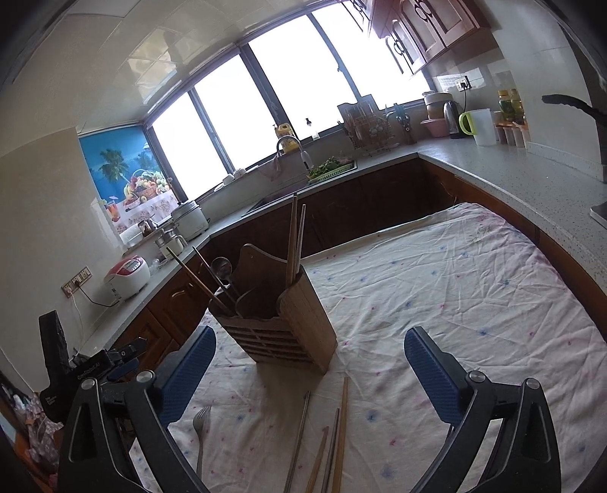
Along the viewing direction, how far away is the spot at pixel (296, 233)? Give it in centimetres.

25.2 cm

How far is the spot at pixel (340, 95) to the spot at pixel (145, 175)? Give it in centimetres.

192.9 cm

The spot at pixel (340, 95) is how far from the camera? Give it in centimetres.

152.3 cm

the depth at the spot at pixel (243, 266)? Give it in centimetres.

33.0 cm

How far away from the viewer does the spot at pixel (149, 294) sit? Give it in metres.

0.980 m

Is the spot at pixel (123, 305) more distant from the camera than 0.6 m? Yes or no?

yes

